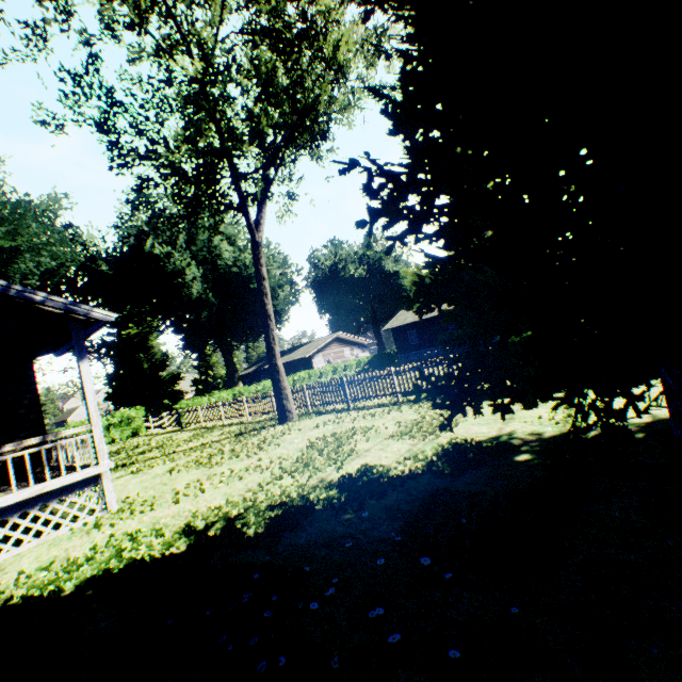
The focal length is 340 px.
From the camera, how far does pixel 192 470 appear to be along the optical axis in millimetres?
10148

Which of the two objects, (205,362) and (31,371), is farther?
(205,362)

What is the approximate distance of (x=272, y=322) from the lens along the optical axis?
15.6m

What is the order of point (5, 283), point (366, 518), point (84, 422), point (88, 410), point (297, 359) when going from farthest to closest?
point (297, 359) > point (84, 422) > point (88, 410) > point (5, 283) > point (366, 518)

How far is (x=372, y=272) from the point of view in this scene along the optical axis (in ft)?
181

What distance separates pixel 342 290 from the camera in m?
54.4

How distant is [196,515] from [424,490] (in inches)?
163

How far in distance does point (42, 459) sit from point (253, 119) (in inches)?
665

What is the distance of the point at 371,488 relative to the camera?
5379 millimetres

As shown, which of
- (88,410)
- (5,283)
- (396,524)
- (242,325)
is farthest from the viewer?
(242,325)

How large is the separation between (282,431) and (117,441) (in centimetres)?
2079

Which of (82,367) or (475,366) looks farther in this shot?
(82,367)

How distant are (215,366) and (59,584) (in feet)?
193

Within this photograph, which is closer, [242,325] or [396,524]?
[396,524]

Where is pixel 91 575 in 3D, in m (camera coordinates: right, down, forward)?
(-3.45, 3.25, 4.71)

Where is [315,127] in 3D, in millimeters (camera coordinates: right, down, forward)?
(-1213, -10348, 16516)

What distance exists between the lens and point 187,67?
980 centimetres

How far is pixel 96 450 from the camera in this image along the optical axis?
788 centimetres

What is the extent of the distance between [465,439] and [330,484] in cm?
279

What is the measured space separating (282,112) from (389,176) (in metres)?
17.0

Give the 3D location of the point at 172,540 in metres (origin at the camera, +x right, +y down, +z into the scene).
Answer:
(-2.56, 3.03, 5.16)

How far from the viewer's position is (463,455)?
5984 millimetres

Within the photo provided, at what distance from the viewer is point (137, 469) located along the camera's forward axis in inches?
478
